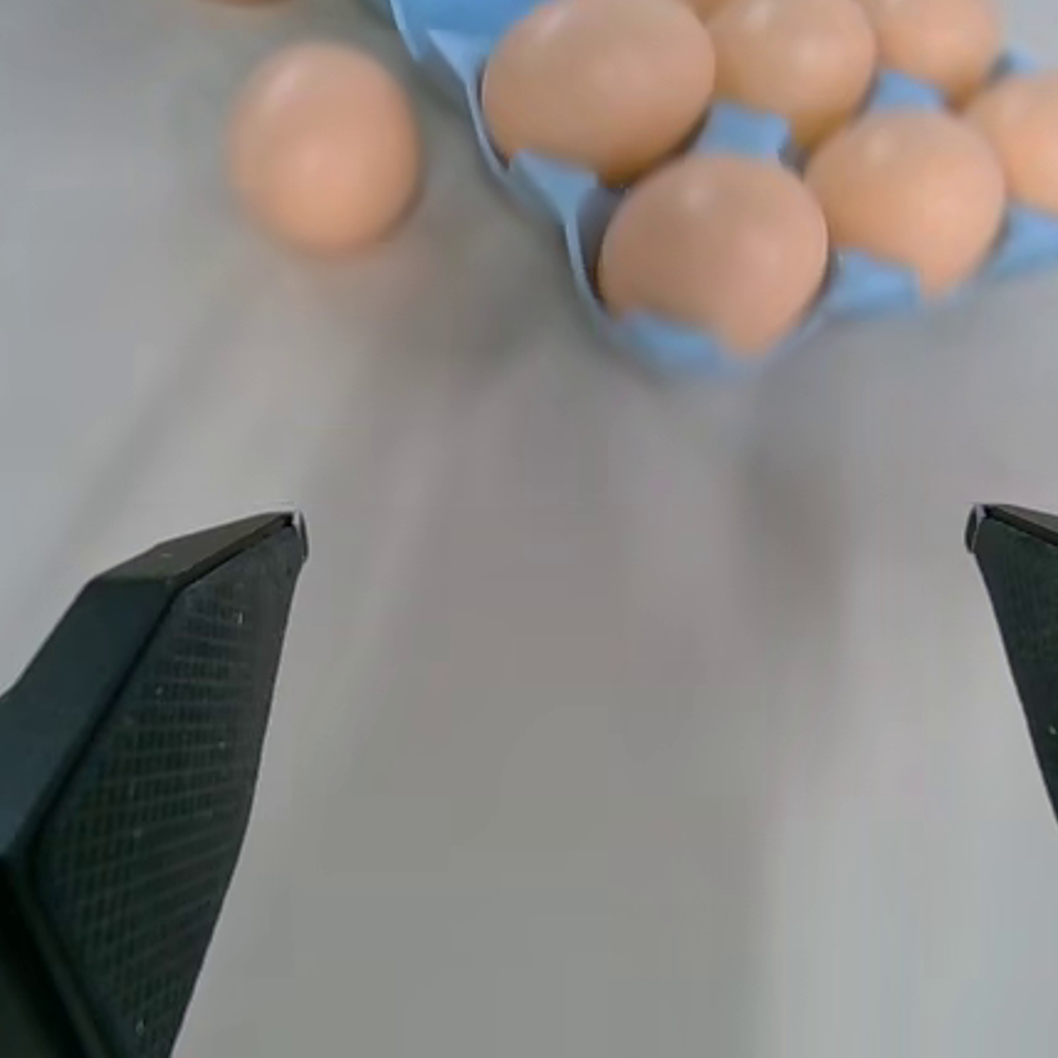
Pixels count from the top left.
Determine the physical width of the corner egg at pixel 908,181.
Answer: 4.0 cm
